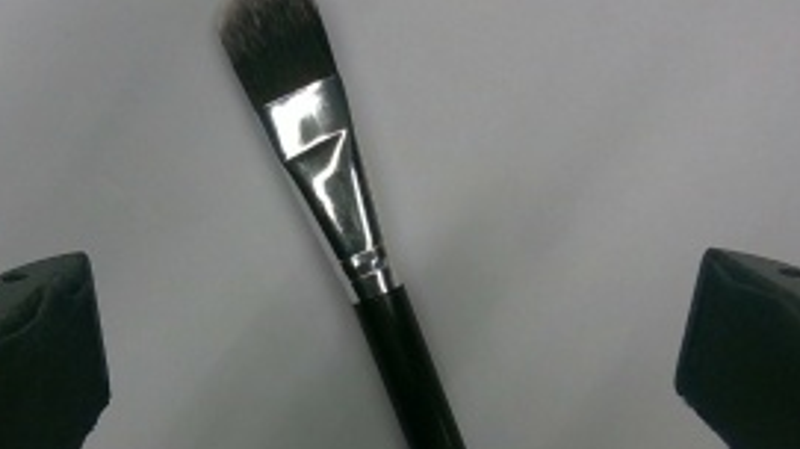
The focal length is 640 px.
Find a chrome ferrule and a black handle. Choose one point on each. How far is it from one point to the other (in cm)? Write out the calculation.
Chrome ferrule: pixel (308, 119), depth ≈ 14.1 cm
Black handle: pixel (385, 311), depth ≈ 14.3 cm
Difference across the image ≈ 4.6 cm
Depth difference = 14.3 - 14.1 = 0.2 cm
Distance = sqrt(difference across the image^2 + depth difference^2) = sqrt(4.6^2 + 0.2^2) = 4.6 cm
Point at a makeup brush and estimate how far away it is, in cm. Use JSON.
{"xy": [273, 31], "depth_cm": 13.7}
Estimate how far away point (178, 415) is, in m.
0.152
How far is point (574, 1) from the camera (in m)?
0.144
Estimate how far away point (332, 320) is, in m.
0.151
